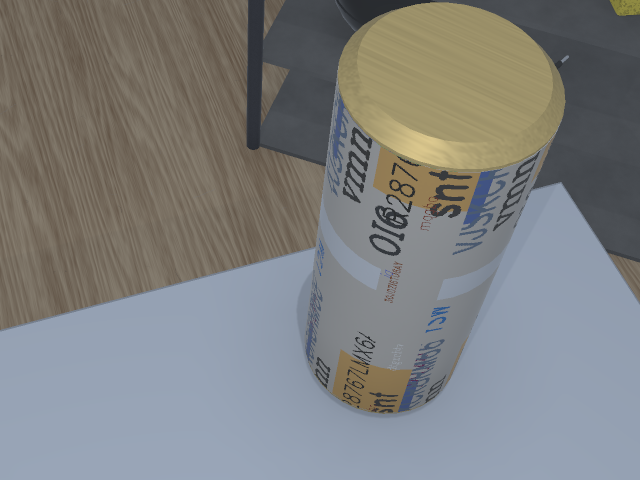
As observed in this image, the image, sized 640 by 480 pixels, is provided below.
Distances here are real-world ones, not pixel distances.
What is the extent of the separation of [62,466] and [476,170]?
16.8 cm

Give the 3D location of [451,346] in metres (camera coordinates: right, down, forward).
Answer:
(0.039, 0.032, 0.268)

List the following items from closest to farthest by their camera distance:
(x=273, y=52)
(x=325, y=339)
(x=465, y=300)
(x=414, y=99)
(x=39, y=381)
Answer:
(x=414, y=99)
(x=465, y=300)
(x=325, y=339)
(x=39, y=381)
(x=273, y=52)

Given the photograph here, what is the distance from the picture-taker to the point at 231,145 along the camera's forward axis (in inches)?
49.47

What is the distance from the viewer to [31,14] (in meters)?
1.38

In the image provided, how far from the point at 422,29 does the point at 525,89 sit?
0.03 m

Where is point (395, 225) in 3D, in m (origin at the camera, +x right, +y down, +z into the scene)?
(0.018, -0.003, 0.213)

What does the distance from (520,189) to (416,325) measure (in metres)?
0.06

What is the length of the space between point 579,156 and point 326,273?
43.39 inches

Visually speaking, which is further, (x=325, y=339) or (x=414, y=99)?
(x=325, y=339)

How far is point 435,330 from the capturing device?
0.827 feet

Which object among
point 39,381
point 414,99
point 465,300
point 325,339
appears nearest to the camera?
point 414,99

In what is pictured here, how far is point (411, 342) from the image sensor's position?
0.26 m

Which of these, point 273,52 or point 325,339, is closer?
point 325,339

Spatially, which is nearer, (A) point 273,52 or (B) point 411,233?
(B) point 411,233

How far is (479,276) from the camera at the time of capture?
236 millimetres

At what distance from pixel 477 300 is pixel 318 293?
4.7cm

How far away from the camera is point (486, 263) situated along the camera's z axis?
0.23m

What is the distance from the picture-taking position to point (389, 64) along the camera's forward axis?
20.4 centimetres

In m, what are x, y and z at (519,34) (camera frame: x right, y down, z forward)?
(0.047, -0.049, 0.213)

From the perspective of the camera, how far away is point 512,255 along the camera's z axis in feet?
1.12

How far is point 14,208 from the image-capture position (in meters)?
1.17

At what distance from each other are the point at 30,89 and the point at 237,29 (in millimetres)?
325
